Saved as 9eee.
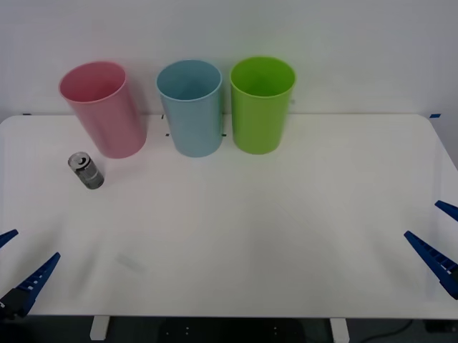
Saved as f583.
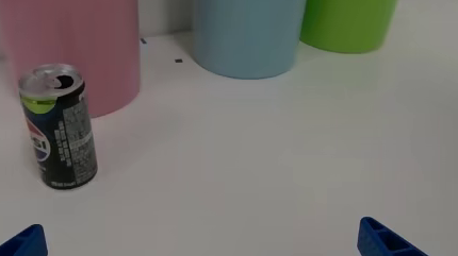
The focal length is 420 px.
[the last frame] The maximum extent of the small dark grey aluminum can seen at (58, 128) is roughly eleven centimetres.
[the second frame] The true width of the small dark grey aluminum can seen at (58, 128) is five centimetres.
